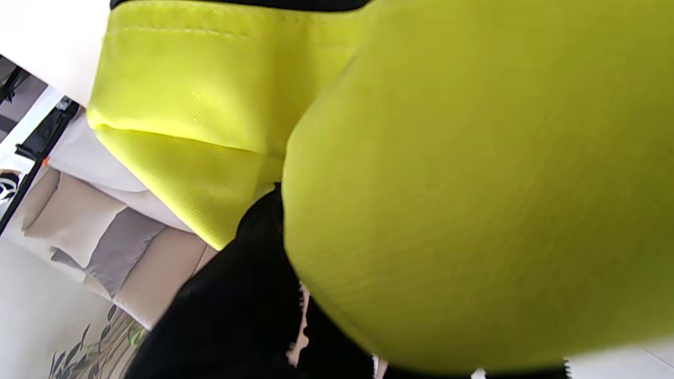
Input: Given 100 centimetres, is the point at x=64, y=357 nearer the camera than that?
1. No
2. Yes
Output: 2
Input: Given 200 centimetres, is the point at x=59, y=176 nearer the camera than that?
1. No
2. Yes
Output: 2
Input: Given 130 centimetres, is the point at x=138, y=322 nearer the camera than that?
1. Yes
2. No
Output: 1
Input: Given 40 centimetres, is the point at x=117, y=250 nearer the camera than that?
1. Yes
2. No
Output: 2
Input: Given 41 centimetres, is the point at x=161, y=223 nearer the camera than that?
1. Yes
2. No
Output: 2
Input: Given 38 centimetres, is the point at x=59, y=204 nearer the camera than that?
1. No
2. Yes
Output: 1
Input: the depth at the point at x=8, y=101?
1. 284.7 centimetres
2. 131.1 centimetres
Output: 2
